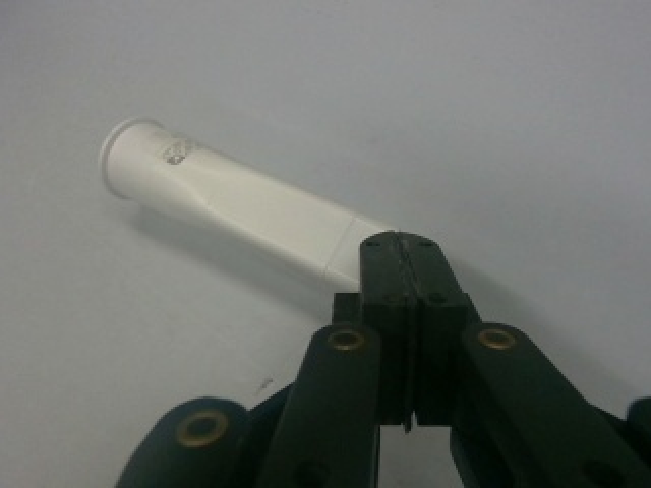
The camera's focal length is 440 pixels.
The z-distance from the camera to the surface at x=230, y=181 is 12.4 centimeters.
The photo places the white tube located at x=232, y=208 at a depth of 12.4 centimeters.
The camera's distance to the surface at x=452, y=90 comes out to 14.5 centimeters.
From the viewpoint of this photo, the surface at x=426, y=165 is 13.6 centimeters away.
